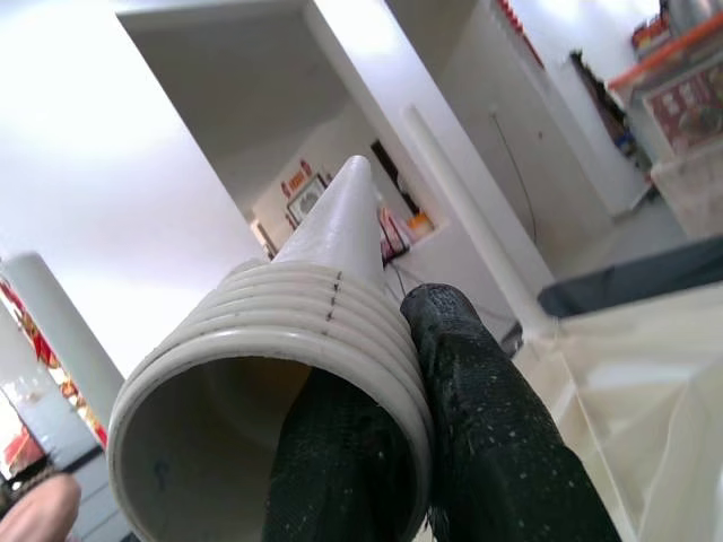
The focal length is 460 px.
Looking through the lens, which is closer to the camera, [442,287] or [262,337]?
[262,337]

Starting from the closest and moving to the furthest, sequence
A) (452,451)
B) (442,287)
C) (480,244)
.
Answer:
(452,451) < (442,287) < (480,244)

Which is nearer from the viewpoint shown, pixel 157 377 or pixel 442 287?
pixel 157 377

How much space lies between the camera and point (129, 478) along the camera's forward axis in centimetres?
6.3

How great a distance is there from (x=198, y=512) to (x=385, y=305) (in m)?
0.04

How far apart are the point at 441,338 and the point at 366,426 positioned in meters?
0.02

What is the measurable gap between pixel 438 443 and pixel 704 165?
1.52 metres

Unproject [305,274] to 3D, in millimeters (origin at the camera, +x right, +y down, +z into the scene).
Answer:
(-9, 1, 71)

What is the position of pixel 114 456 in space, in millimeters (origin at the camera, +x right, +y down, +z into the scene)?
(-33, 26, 62)

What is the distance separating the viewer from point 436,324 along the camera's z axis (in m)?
0.07

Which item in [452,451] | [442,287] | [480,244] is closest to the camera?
[452,451]

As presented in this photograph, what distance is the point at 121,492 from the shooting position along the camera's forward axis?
63 millimetres

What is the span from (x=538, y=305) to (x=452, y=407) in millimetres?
723

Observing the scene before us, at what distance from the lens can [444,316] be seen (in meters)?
0.08

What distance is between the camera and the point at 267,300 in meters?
0.06

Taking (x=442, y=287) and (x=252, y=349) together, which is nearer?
(x=252, y=349)

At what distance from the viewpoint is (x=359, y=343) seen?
0.201 ft

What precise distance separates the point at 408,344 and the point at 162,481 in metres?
0.04

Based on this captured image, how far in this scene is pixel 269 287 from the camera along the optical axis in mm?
68

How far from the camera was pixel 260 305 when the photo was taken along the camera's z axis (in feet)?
0.21

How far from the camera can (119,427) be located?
2.39 inches

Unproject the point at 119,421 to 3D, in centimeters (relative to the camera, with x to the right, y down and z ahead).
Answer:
(-3.2, 2.0, 6.0)

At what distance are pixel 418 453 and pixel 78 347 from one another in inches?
15.63
